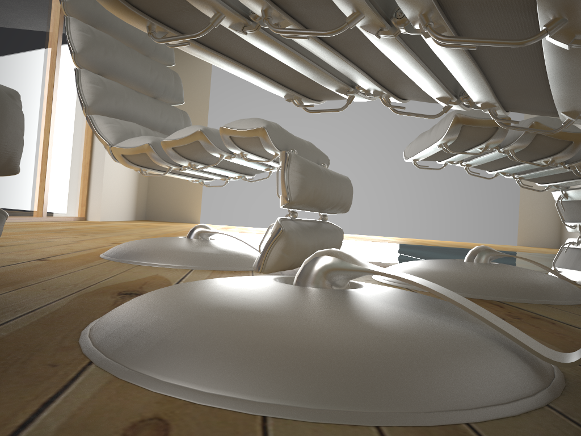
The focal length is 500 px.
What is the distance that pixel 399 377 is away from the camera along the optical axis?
40 cm

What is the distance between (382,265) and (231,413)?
1504 millimetres

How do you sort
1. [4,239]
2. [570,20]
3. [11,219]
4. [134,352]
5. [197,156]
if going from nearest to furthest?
[570,20] < [134,352] < [197,156] < [4,239] < [11,219]

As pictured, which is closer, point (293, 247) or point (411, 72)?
point (411, 72)

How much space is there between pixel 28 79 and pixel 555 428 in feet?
12.2

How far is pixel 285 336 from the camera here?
0.43 meters

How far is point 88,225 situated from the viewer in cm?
358

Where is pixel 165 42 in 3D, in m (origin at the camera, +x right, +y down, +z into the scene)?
(-0.14, -0.18, 0.55)

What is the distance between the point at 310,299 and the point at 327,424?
181mm

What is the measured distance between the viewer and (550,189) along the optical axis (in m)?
7.35

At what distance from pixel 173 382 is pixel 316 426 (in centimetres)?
12

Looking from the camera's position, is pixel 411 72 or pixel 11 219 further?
pixel 11 219

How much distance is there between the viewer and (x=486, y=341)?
487 mm

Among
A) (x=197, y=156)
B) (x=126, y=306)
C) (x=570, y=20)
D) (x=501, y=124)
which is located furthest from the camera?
(x=197, y=156)

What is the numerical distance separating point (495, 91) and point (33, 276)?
33.8 inches

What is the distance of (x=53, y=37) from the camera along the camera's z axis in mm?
3750

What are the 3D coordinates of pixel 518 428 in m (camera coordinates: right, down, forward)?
(0.17, 0.17, 0.37)

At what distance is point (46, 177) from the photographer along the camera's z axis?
148 inches

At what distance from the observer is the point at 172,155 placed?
1.30m

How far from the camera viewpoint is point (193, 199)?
6912 mm

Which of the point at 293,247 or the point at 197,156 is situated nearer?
the point at 293,247

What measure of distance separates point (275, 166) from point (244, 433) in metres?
1.27

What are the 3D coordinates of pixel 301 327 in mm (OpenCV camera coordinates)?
(10, 111, 450)
